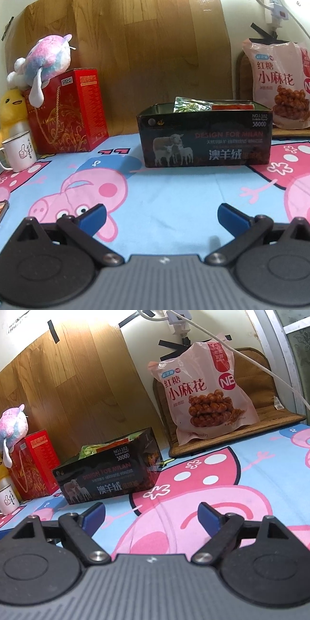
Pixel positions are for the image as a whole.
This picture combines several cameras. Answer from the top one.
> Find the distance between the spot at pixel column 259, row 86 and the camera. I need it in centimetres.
It's 36.1 centimetres away.
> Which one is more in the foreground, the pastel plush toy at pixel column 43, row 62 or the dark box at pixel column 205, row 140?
The dark box, by the look of it.
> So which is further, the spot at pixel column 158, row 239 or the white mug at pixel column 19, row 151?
The white mug at pixel column 19, row 151.
